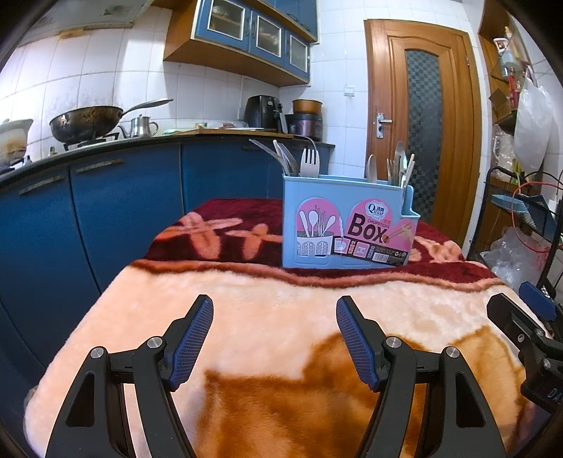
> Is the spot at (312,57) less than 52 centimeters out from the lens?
No
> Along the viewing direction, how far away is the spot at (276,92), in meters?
About 1.557 meters.
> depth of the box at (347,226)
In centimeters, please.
Approximately 24.4 centimeters.
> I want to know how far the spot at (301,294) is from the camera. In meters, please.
That's 0.212 meters.
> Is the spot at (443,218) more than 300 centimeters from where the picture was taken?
No
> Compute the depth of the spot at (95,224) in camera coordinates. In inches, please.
Roughly 18.1 inches.
